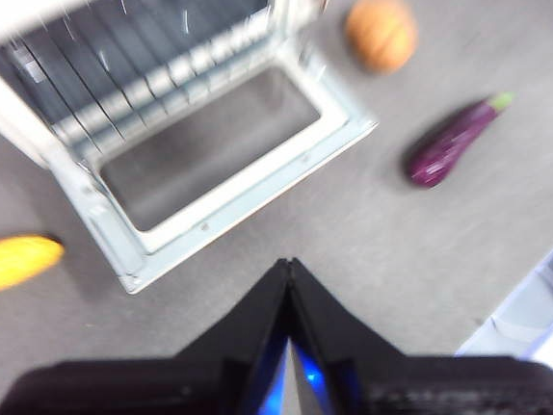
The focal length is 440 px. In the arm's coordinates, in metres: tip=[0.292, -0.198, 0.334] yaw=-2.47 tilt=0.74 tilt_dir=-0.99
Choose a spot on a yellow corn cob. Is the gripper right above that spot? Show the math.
Yellow corn cob: pixel (11, 263)
Spot straight below the gripper: (262, 337)
Gap right in the picture ~ -0.226 m
Gap up in the picture ~ 0.063 m
Picture right, in the arm's axes = (cos(yaw), sin(yaw)) = (cos(-2.47), sin(-2.47)) = (-0.783, -0.622)
Picture up, in the arm's axes = (-sin(yaw), cos(yaw)) = (0.622, -0.783)
Move = gap right * picture right + gap up * picture up = -0.226 * (-0.783, -0.622) + 0.063 * (0.622, -0.783) = (0.216, 0.091) m
Target = tip + move = (0.292, -0.198) + (0.216, 0.091) = (0.508, -0.107) m
Distance to move = sqrt(0.216**2 + 0.091**2) = 0.234 m
Lined up (within 0.02 m)? 0.234 >= 0.02, so no
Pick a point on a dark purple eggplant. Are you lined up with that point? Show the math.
Dark purple eggplant: pixel (454, 139)
Spot straight below the gripper: (262, 337)
Gap right in the picture ~ 0.207 m
Gap up in the picture ~ 0.204 m
Picture right, in the arm's axes = (cos(yaw), sin(yaw)) = (cos(-2.47), sin(-2.47)) = (-0.783, -0.622)
Picture up, in the arm's axes = (-sin(yaw), cos(yaw)) = (0.622, -0.783)
Move = gap right * picture right + gap up * picture up = 0.207 * (-0.783, -0.622) + 0.204 * (0.622, -0.783) = (-0.035, -0.288) m
Target = tip + move = (0.292, -0.198) + (-0.035, -0.288) = (0.257, -0.486) m
Distance to move = sqrt((-0.035)**2 + (-0.288)**2) = 0.290 m
Lined up (within 0.02 m)? 0.290 >= 0.02, so no
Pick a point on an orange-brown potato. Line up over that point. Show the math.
Orange-brown potato: pixel (381, 32)
Spot straight below the gripper: (262, 337)
Gap right in the picture ~ 0.127 m
Gap up in the picture ~ 0.317 m
Picture right, in the arm's axes = (cos(yaw), sin(yaw)) = (cos(-2.47), sin(-2.47)) = (-0.783, -0.622)
Picture up, in the arm's axes = (-sin(yaw), cos(yaw)) = (0.622, -0.783)
Move = gap right * picture right + gap up * picture up = 0.127 * (-0.783, -0.622) + 0.317 * (0.622, -0.783) = (0.098, -0.327) m
Target = tip + move = (0.292, -0.198) + (0.098, -0.327) = (0.390, -0.525) m
Distance to move = sqrt(0.098**2 + (-0.327)**2) = 0.341 m
Lined up already (within 0.02 m)? 0.341 >= 0.02, so no
